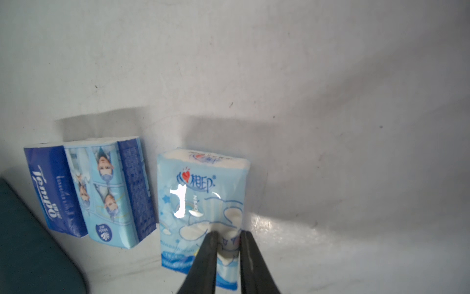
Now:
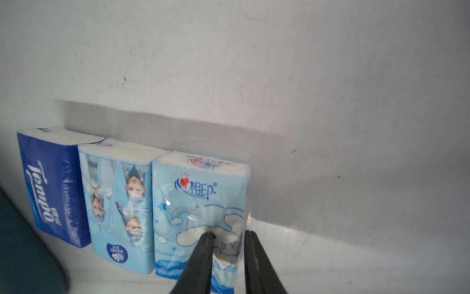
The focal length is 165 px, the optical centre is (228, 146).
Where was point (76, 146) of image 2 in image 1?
[62, 146]
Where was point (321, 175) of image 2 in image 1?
[259, 121]
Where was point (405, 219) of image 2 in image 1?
[344, 142]
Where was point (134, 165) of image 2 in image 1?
[100, 146]
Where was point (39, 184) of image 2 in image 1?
[41, 185]
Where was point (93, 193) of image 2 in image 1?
[79, 181]
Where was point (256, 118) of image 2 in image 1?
[194, 86]
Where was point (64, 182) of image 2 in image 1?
[58, 178]
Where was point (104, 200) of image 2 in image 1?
[86, 184]
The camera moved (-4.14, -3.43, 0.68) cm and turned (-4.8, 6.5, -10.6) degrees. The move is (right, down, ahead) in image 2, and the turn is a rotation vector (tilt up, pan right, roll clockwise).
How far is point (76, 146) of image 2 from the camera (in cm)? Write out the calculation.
Same point in image 1: (62, 146)
Lens distortion: small
Without the rotation = (62, 146) rotated by (4.8, -6.5, 10.6) degrees = (22, 94)
Shift in x = 22 - 76 = -54 px
Pixels from centre = 22 - 228 = -206 px
Depth = (focal length * move right - pixels from centre * move ahead) / shift = (165 * (-4.14) - (-206) * 0.68) / (-54) = (-683.1 - (-140.08)) / (-54) = -543.02 / (-54) = 10.1 cm
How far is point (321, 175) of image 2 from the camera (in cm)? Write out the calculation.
Same point in image 1: (259, 121)
Lens distortion: small
Without the rotation = (259, 121) rotated by (4.8, -6.5, 10.6) degrees = (246, 112)
Shift in x = 246 - 321 = -75 px
Pixels from centre = 246 - 228 = 18 px
Depth = (focal length * move right - pixels from centre * move ahead) / shift = (165 * (-4.14) - 18 * 0.68) / (-75) = (-683.1 - 12.24) / (-75) = -695.34 / (-75) = 9.3 cm
